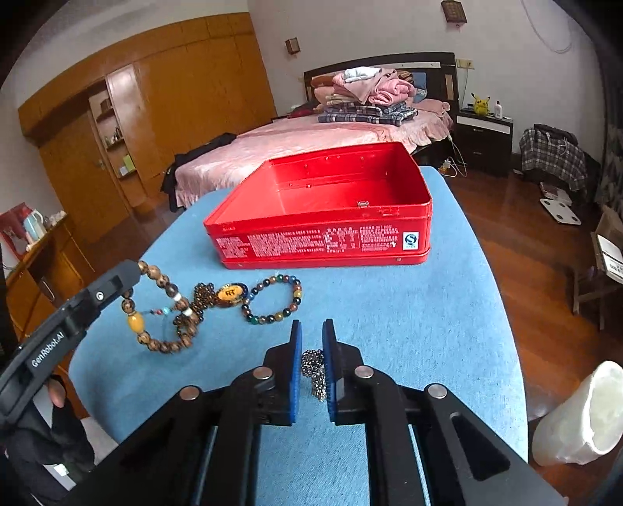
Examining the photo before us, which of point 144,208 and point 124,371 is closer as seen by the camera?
point 124,371

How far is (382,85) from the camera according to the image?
1008 mm

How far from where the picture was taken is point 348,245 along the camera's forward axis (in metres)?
0.228

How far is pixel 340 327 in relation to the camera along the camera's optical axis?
0.643ft

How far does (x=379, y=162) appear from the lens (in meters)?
0.373

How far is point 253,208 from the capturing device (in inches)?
14.29

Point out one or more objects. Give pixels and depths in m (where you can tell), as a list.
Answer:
- red tin (323, 229): 0.222 m
- silver chain (315, 370)

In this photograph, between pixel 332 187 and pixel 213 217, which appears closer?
pixel 213 217

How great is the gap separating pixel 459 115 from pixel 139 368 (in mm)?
2164

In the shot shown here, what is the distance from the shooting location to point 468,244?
23.0 centimetres

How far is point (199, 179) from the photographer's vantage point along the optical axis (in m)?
1.141

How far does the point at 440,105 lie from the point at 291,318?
7.300ft

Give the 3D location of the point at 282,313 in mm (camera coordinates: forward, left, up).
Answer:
(215, 26, -44)

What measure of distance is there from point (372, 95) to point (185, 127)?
2602 mm

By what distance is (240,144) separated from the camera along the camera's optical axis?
4.731ft

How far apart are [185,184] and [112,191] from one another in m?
2.263

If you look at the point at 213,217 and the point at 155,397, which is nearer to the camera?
the point at 155,397

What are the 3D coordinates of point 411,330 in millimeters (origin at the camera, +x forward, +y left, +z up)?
(176, -80, -52)
